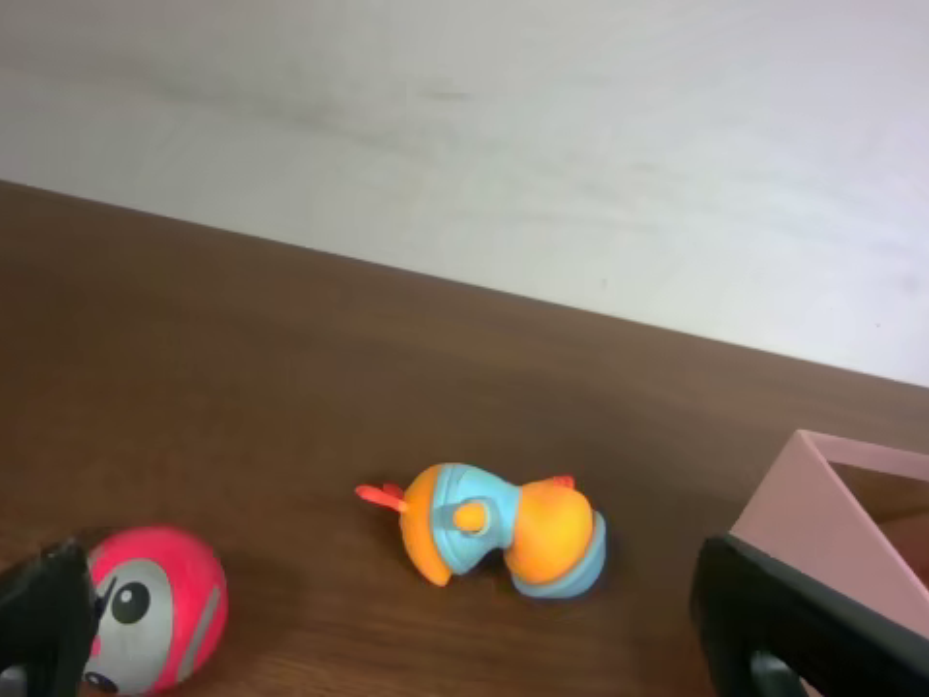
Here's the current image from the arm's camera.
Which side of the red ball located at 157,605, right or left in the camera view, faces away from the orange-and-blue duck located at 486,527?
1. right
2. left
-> 2.
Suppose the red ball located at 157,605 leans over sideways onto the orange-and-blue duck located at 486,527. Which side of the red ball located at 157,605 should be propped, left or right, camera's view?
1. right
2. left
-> 1.
